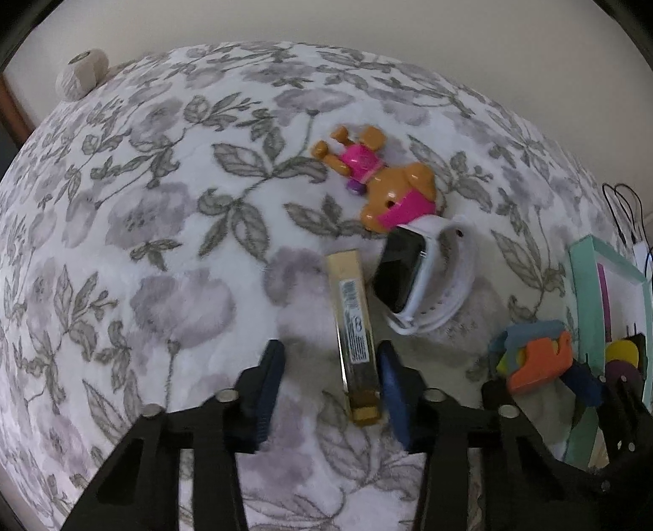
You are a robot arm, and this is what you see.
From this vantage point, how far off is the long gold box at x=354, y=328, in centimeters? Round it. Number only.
11
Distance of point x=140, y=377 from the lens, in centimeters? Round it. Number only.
11
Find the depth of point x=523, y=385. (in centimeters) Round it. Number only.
10
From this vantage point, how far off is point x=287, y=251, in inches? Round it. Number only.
5
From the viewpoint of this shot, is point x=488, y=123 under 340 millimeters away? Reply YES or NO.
YES
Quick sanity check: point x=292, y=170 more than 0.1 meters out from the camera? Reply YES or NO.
YES
